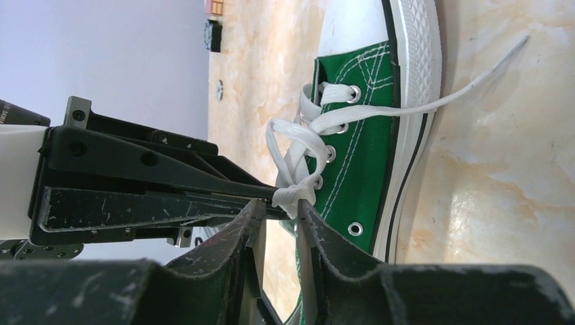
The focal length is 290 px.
From where this photo was taken, how far away is the spot at (x=36, y=183)?
[A] 13.4 cm
[B] 9.4 cm
=> [A]
From where this photo was taken, how far away is the spot at (x=441, y=154)?
[A] 9.2 cm
[B] 16.1 cm
=> [B]
From where this photo was taken, how far away is the spot at (x=172, y=198)?
[A] 15.1 cm
[B] 9.5 cm
=> [A]
From where this photo was taken, how far away is the spot at (x=374, y=142)?
[A] 30.0 cm
[B] 15.6 cm
=> [B]
From where this photo was taken, how far away is the spot at (x=215, y=13)?
[A] 52.9 cm
[B] 24.5 cm
=> [A]
From where this photo was taken, how far away is the spot at (x=375, y=279)?
[A] 3.9 cm
[B] 6.2 cm
=> [A]
